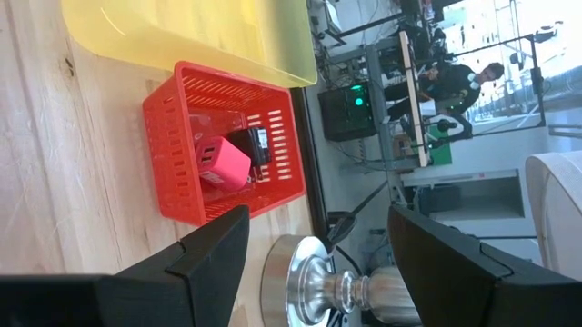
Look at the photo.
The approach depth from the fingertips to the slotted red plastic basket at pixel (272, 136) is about 213 mm.
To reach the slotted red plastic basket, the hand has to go left.
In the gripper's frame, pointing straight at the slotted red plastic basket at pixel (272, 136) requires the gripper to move down.
